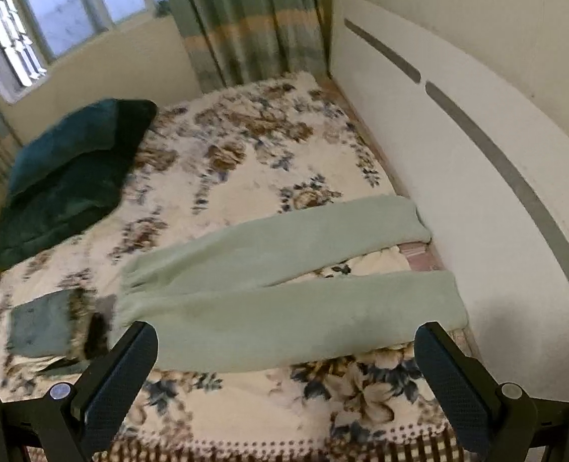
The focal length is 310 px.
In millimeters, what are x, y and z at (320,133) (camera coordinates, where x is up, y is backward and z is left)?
(368, -1123, -135)

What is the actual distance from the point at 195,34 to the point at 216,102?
0.43 metres

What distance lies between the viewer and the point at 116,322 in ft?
2.50

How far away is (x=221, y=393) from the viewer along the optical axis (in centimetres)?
60.2

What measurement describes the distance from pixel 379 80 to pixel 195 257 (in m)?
0.86

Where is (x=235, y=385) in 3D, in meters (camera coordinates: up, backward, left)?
(-0.335, -0.611, 0.106)

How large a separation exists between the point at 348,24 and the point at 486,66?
0.92 m

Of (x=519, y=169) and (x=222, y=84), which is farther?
(x=222, y=84)

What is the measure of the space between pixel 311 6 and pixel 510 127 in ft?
4.28

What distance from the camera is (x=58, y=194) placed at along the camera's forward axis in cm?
101.9

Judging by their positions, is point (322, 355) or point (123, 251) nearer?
point (322, 355)

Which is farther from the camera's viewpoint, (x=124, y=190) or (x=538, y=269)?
(x=124, y=190)

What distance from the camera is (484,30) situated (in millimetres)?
450

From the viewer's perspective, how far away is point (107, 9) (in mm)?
1273

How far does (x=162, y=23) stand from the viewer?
1.36m

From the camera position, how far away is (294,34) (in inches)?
56.92

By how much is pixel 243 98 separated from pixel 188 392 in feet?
4.20

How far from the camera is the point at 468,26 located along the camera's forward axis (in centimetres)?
49.6

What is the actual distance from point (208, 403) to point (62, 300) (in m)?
0.46

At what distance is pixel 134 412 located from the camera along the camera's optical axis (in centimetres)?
59.3

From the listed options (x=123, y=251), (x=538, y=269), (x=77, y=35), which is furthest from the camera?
(x=77, y=35)

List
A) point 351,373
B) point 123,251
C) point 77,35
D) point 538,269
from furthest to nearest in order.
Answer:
point 77,35 > point 123,251 > point 351,373 > point 538,269

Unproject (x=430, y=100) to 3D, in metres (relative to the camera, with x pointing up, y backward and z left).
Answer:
(0.344, -0.700, -0.382)
